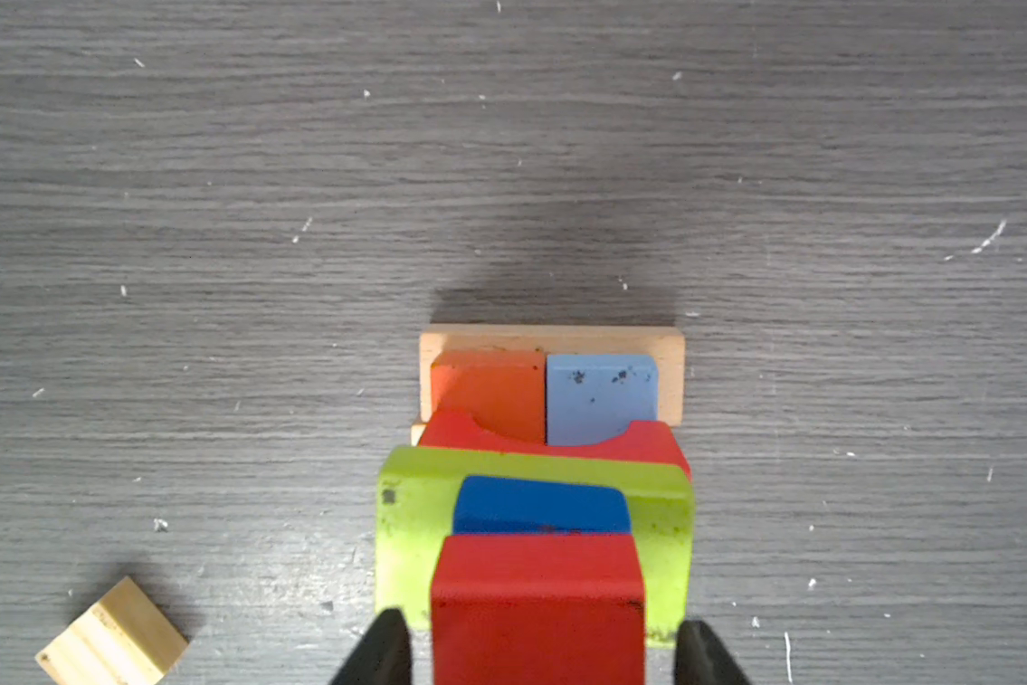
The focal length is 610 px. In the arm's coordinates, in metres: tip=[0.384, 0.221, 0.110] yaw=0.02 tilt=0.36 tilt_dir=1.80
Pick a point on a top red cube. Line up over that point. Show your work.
Top red cube: pixel (539, 657)
Where the gripper would land: (544, 646)
Offset right in the image ≈ 0.000 m
Offset up in the image ≈ 0.005 m
Image right, in the arm's axes = (cos(yaw), sin(yaw)) = (cos(0.02), sin(0.02)) = (1.000, 0.020)
Image up, in the arm's axes = (-sin(yaw), cos(yaw)) = (-0.020, 1.000)
Move = offset right · image right + offset up · image up = 0.000 · (1.000, 0.020) + 0.005 · (-0.020, 1.000) = (0.000, 0.005) m
Target = tip + move = (0.384, 0.221) + (0.000, 0.005) = (0.384, 0.226) m
Distance to move = √(0.000² + 0.005²) = 0.005 m
Lined up before the move (within 0.02 m)? 0.005 < 0.02, so yes
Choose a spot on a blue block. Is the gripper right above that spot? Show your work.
Blue block: pixel (539, 506)
Where the gripper would land: (544, 646)
Offset right in the image ≈ -0.003 m
Offset up in the image ≈ 0.013 m
Image right, in the arm's axes = (cos(yaw), sin(yaw)) = (cos(0.02), sin(0.02)) = (1.000, 0.020)
Image up, in the arm's axes = (-sin(yaw), cos(yaw)) = (-0.020, 1.000)
Move = offset right · image right + offset up · image up = -0.003 · (1.000, 0.020) + 0.013 · (-0.020, 1.000) = (-0.003, 0.013) m
Target = tip + move = (0.384, 0.221) + (-0.003, 0.013) = (0.381, 0.234) m
Distance to move = √((-0.003)² + 0.013²) = 0.013 m
Lined up (within 0.02 m)? 0.013 < 0.02, so yes
